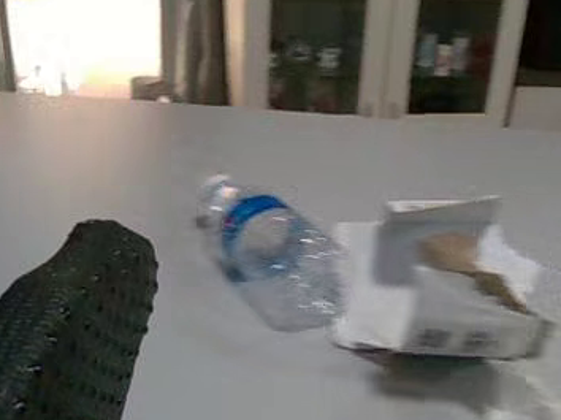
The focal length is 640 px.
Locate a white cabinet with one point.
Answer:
[373, 27]

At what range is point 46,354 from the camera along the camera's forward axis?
0.066 meters

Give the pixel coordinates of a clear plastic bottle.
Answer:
(270, 251)

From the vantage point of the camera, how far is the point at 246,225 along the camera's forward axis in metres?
0.394

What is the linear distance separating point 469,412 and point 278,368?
0.098 metres

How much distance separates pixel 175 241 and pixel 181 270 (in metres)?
0.042

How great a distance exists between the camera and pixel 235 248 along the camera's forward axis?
15.66 inches

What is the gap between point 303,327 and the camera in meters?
0.364

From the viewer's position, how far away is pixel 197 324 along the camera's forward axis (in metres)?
0.365

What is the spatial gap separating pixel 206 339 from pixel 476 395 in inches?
5.72

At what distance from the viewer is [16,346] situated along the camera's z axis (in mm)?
66

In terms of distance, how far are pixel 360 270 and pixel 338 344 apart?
0.257 ft

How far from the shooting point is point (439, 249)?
0.913 ft

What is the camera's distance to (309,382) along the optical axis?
321 millimetres

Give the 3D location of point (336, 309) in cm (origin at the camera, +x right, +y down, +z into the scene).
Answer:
(3.4, 6.0, 38.2)

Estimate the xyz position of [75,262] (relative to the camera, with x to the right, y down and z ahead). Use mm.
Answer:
(-26, 7, 82)

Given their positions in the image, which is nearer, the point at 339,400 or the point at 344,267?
the point at 339,400

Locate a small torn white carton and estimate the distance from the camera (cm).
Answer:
[442,290], 27.7 cm

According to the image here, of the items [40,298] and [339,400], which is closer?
[40,298]
